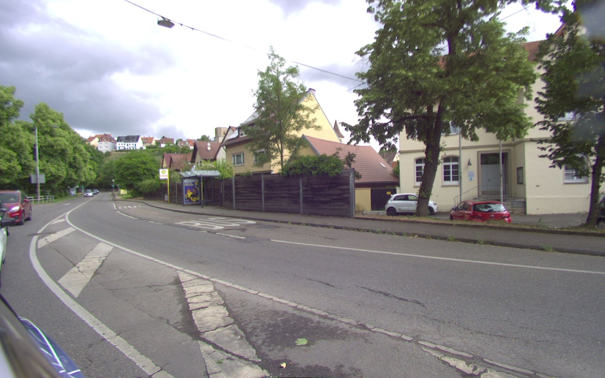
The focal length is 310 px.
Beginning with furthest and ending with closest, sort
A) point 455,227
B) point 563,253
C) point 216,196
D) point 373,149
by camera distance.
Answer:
1. point 373,149
2. point 216,196
3. point 455,227
4. point 563,253

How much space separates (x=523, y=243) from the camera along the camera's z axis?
7.34m

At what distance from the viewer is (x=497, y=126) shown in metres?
13.2

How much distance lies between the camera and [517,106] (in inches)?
492

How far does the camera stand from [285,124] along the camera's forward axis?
16.9 meters

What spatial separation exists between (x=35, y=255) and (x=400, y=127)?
13.9m

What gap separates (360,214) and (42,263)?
1087 cm

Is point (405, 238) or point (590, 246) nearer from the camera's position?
point (590, 246)

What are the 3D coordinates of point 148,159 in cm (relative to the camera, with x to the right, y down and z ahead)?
(-2373, -439, 4984)

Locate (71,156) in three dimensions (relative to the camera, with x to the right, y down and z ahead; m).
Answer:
(-38.78, -5.28, 53.88)

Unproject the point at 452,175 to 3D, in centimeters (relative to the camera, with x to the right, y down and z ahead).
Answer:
(1403, -113, 2854)

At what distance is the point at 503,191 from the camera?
19879 mm

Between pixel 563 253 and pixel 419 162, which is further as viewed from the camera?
pixel 419 162

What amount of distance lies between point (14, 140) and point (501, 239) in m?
44.6

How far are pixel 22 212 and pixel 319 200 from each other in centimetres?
1420

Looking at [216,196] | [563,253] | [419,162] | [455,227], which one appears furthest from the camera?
[419,162]

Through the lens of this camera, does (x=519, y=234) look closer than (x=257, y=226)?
Yes

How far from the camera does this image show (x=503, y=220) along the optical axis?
11155 mm

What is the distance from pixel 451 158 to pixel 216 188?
19.9 metres

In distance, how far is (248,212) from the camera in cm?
1856

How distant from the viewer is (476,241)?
8.03 metres

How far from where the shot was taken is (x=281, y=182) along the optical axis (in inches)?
648

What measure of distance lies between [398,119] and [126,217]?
17490 millimetres
